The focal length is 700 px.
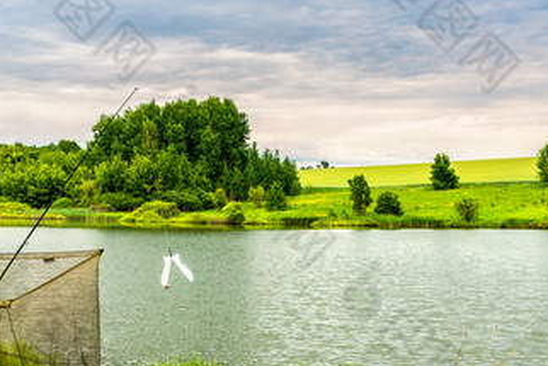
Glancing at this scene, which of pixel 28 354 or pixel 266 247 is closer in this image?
pixel 28 354

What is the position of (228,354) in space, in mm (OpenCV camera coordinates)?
(-1033, 3858, 15720)

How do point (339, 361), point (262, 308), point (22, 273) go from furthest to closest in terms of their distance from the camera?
point (262, 308) → point (339, 361) → point (22, 273)

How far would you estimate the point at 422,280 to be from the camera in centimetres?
2990

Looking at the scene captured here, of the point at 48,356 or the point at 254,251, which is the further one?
the point at 254,251

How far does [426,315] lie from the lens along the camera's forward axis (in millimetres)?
21125

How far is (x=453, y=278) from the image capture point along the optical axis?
30.5 metres

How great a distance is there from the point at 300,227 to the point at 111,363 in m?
64.2

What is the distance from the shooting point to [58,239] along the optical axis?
58.1m

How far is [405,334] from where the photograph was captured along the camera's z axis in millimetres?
18218

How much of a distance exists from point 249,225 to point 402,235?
23420mm

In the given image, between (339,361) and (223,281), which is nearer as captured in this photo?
(339,361)

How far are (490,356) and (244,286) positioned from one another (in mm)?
13194

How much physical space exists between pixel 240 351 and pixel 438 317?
7376 millimetres

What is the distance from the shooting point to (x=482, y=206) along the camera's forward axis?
7573 centimetres

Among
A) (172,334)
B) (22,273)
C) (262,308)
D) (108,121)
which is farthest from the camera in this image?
(262,308)

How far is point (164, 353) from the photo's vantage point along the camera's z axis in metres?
15.7

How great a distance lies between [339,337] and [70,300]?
12202mm

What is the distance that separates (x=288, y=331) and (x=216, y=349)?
301 centimetres

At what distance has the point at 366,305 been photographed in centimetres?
2315

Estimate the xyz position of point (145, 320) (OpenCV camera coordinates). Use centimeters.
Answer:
(-370, 394, 1988)

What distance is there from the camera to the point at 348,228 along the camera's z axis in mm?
71730

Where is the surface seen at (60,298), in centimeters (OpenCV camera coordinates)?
(-197, 107, 635)
